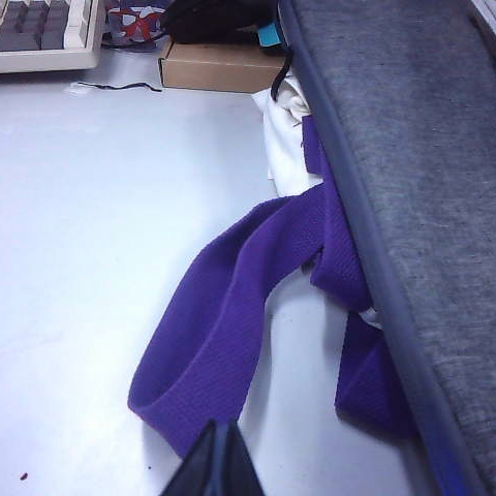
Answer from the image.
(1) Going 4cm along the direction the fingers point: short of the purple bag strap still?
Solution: yes
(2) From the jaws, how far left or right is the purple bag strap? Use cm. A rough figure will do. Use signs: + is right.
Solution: -2
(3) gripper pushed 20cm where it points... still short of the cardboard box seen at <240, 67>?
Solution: yes
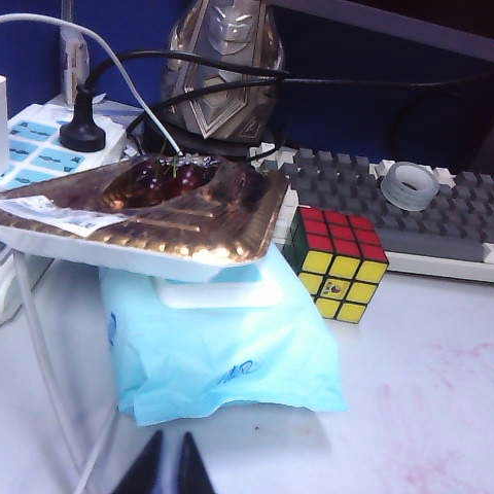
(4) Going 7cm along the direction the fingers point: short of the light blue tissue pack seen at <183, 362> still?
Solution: yes
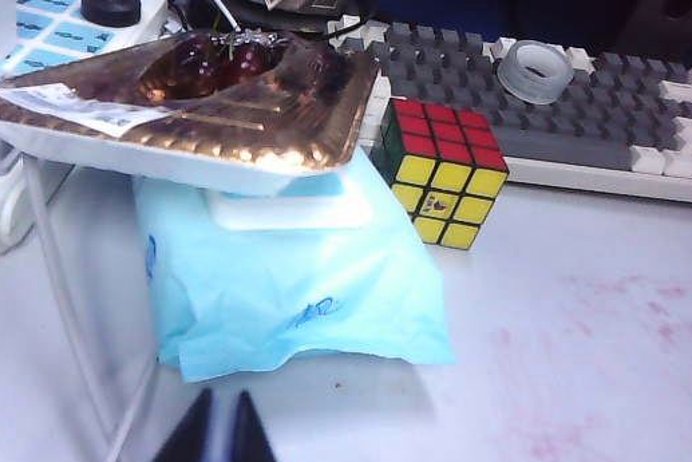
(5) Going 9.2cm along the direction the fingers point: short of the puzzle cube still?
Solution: yes
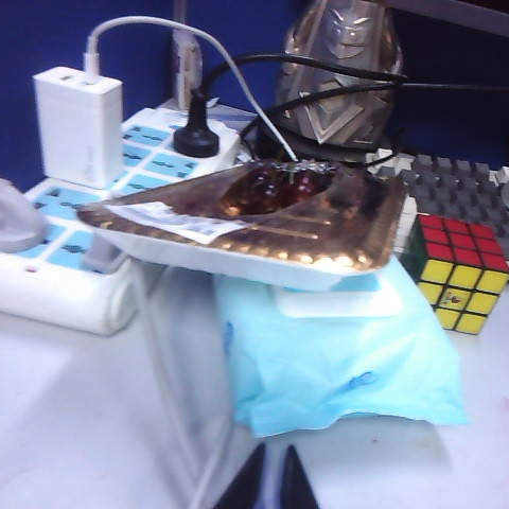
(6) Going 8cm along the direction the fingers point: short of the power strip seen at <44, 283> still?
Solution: yes
